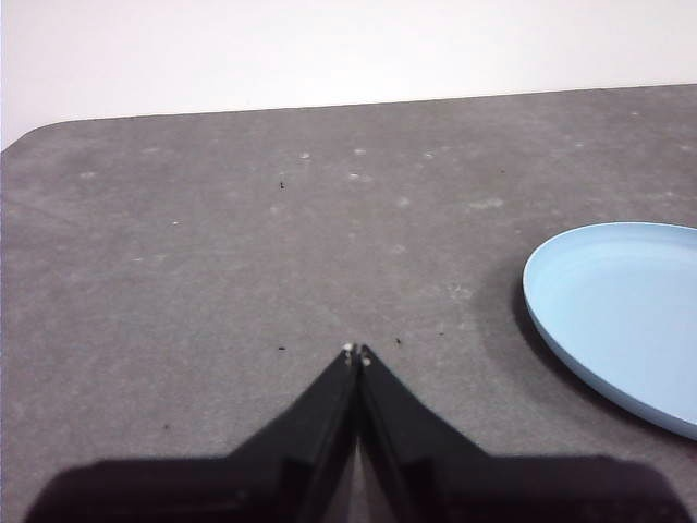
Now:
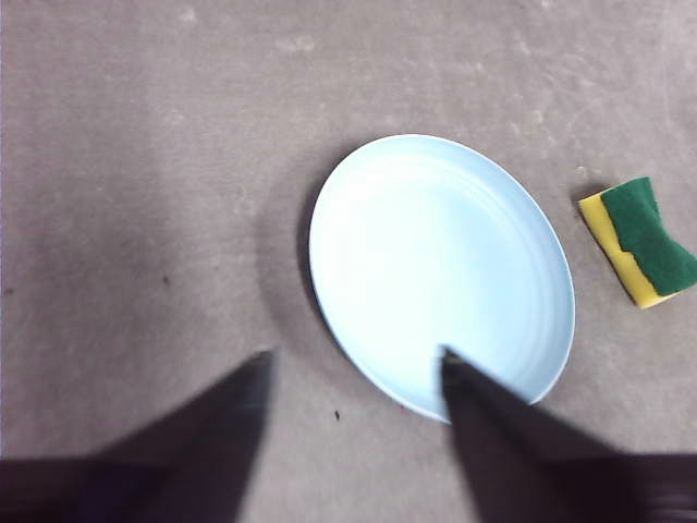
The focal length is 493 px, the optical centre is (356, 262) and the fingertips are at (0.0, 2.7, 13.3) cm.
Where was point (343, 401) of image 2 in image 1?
[605, 444]
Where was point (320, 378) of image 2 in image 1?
[570, 423]
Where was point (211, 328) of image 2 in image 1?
[443, 375]
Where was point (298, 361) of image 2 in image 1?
[539, 406]
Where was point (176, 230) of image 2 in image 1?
[405, 310]
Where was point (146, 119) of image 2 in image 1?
[378, 252]
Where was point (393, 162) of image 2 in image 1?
[598, 251]
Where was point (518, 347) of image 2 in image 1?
out of view
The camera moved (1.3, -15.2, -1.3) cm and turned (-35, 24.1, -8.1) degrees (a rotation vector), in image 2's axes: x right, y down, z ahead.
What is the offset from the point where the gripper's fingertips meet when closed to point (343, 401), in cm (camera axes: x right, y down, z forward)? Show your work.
Same point in image 1: (605, 444)
Lens distortion: small
With the camera's turn undone = (605, 444) rotated by (35, -24.1, 8.1) degrees = (367, 142)
Disparity in y = 142 - 401 = -259 px
Pixels from centre = 142 - 262 = -120 px
Depth = (focal length * move down - pixels from centre * move ahead) / disparity = (493 * (-15.2) - (-120) * (-1.3)) / (-259) = (-7493.6 - 156) / (-259) = -7649.6 / (-259) = 29.5 cm
Right of the camera = (x - centre x) * depth / focal length = (343 - 356) * 29.5 / 493 = -0.8 cm
Down from the camera = (y - centre y) * depth / focal length = (401 - 262) * 29.5 / 493 = 8.3 cm
From the fingertips = (right, down, depth) - fingertips = (-0.8, 8.3, 29.5) - (0.0, 2.7, 13.3) = (-0.8, 5.6, 16.2) cm
Would closing now pinch that exact spot? no
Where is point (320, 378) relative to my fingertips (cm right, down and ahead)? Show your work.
Same point in image 1: (570, 423)
Lens distortion: small
With the camera's turn undone = (570, 423) rotated by (35, -24.1, 8.1) degrees = (343, 120)
Disparity in y = 120 - 378 = -258 px
Pixels from centre = 120 - 262 = -142 px
Depth = (focal length * move down - pixels from centre * move ahead) / disparity = (493 * (-15.2) - (-142) * (-1.3)) / (-258) = (-7493.6 - 184.6) / (-258) = -7678.2 / (-258) = 29.8 cm
Right of the camera = (x - centre x) * depth / focal length = (320 - 356) * 29.8 / 493 = -2.2 cm
Down from the camera = (y - centre y) * depth / focal length = (378 - 262) * 29.8 / 493 = 7.0 cm
From the fingertips = (right, down, depth) - fingertips = (-2.2, 7.0, 29.8) - (0.0, 2.7, 13.3) = (-2.2, 4.3, 16.5) cm
Would closing now pinch that exact spot? no
